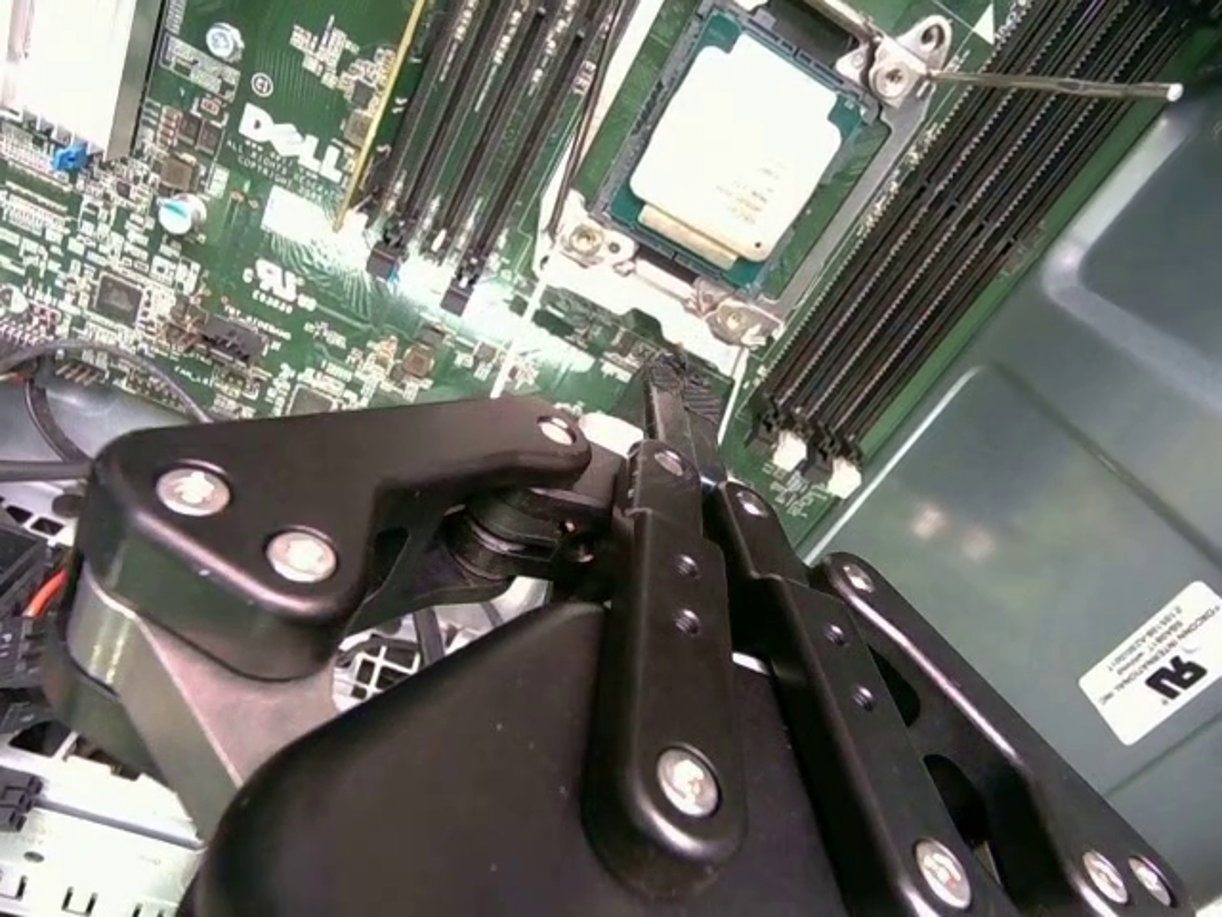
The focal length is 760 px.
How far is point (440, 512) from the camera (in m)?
0.10
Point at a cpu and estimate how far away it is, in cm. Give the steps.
Position in the image: (730, 167)
Endpoints: (668, 103), (810, 196)
Apparent size = √((810 - 668)² + (196 - 103)²) = 170 px
Actual size ≈ 4.3 cm
Distance from the camera = focal length · actual size / apparent size = 760 · 4.3 / 170 = 19.2 cm
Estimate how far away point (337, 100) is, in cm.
18.6
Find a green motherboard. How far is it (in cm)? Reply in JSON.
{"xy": [289, 230], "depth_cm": 20.2}
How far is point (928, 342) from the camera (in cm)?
22.0
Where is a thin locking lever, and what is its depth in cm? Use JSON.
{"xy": [1051, 86], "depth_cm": 14.2}
